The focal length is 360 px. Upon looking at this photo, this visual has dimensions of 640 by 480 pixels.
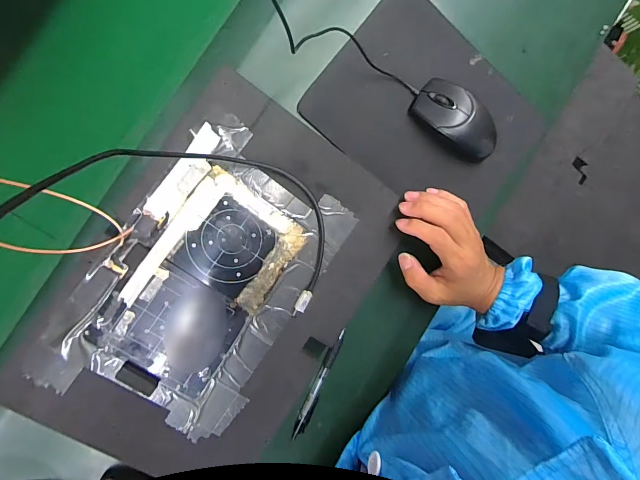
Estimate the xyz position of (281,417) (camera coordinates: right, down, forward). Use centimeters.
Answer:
(-4.2, 19.1, 39.2)

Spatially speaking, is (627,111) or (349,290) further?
(627,111)

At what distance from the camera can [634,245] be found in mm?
657

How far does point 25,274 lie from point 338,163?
332 mm

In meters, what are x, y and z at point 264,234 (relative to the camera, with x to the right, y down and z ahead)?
(-0.058, -0.005, 0.380)

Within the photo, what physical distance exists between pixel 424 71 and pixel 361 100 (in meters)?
0.088

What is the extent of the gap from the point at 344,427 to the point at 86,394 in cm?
27.6

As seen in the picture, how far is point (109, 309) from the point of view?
352 mm

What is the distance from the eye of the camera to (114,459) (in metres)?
0.375

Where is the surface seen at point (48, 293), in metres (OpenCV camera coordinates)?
(-0.261, 0.051, 0.350)

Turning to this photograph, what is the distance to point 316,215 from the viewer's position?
1.281 feet

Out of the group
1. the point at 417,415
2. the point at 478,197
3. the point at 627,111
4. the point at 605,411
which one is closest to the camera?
the point at 605,411

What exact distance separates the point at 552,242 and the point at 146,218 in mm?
616

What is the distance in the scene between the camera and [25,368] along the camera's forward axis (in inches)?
13.34

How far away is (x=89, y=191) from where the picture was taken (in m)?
0.362

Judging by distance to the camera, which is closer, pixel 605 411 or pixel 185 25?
pixel 605 411

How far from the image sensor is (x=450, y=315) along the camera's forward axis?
61.4 centimetres

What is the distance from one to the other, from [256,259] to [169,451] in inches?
8.44

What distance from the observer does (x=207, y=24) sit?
390mm

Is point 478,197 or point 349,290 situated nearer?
point 349,290

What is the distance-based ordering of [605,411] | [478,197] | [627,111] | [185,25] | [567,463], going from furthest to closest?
[627,111] > [478,197] > [185,25] > [605,411] > [567,463]

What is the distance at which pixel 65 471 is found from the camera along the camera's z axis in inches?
14.60

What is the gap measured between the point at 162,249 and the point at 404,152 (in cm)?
29.4
